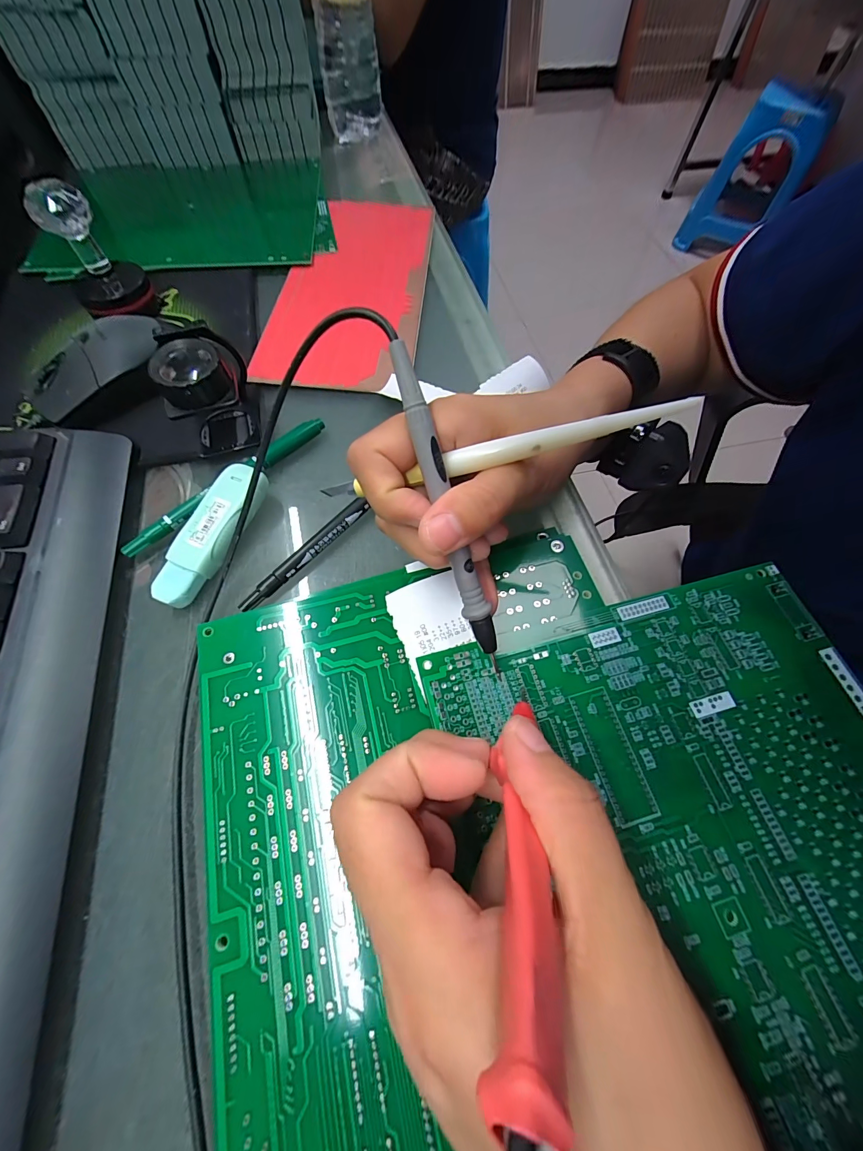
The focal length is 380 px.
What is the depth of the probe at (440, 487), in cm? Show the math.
Edge pixels: (393, 339), (491, 654)
Physical span ≈ 13.5 cm
Span in pixels = √((491 − 393)² + (654 − 339)²) = 330 px
Depth = focal length × physical span / span in pixels = 380 × 13.5 / 330 = 15.5 cm
